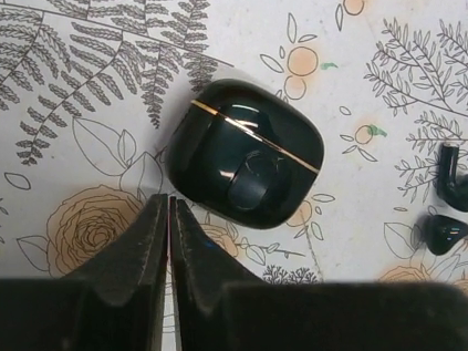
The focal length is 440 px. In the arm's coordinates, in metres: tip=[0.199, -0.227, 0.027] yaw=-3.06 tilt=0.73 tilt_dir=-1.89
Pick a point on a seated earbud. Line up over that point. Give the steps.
Seated earbud: pixel (461, 193)
Going straight down, the gripper lands at: (167, 208)
Gap right in the image ≈ 0.133 m
Gap up in the image ≈ -0.006 m (measured in the arm's xy plane; from this camera angle, the point appears above the landing spot)
Image right, in the arm's axes = (cos(yaw), sin(yaw)) = (cos(-3.06), sin(-3.06)) = (-0.997, -0.082)
Image up, in the arm's axes = (-sin(yaw), cos(yaw)) = (0.082, -0.997)
Move = gap right × image right + gap up × image up = 0.133 × (-0.997, -0.082) + (-0.006) × (0.082, -0.997) = (-0.133, -0.005) m
Target = tip + move = (0.199, -0.227) + (-0.133, -0.005) = (0.066, -0.232) m
Distance to move = √((-0.133)² + (-0.005)²) = 0.133 m
Lined up already (within 0.02 m)? 0.133 ≥ 0.02, so no
